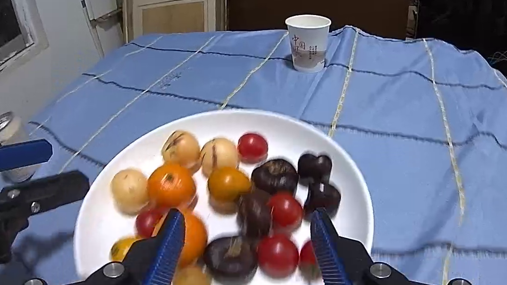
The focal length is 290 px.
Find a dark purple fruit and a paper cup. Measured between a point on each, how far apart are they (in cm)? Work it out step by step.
Dark purple fruit: pixel (313, 168), depth ≈ 25.7 cm
Paper cup: pixel (308, 30), depth ≈ 41.3 cm
Difference across the image ≈ 19.7 cm
Depth difference = 41.3 - 25.7 = 15.6 cm
Straight-line distance = √(difference across the image² + depth difference²) = √(19.7² + 15.6²) = 25.1 cm
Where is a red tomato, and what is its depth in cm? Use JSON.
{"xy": [276, 250], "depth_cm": 19.9}
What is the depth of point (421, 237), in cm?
21.3
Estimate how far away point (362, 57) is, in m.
0.49
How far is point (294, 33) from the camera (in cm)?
42.8
